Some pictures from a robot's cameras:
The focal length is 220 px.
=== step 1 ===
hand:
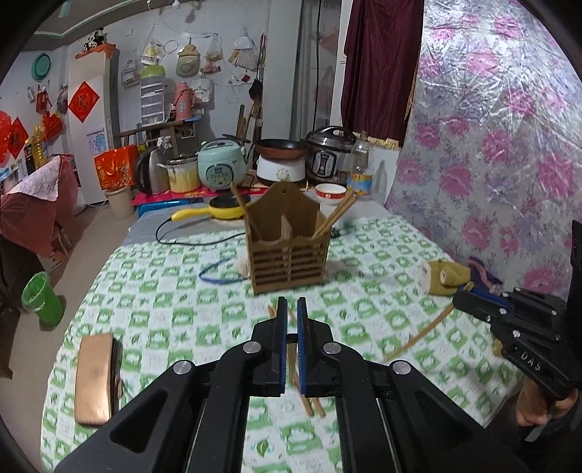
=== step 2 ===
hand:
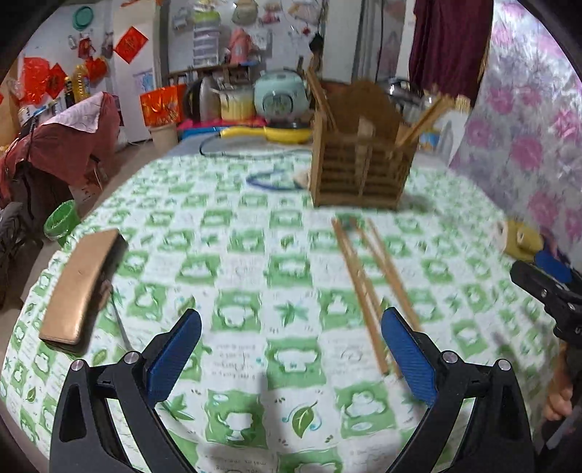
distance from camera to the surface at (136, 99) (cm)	151
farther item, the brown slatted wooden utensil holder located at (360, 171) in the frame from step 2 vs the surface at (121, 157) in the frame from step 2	surface at (121, 157) in the frame from step 2
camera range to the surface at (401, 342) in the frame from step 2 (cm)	9
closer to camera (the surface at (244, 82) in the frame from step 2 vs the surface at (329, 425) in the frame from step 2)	surface at (329, 425) in the frame from step 2
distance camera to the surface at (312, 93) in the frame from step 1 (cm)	199
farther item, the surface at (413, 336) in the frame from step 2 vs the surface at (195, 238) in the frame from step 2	surface at (195, 238) in the frame from step 2
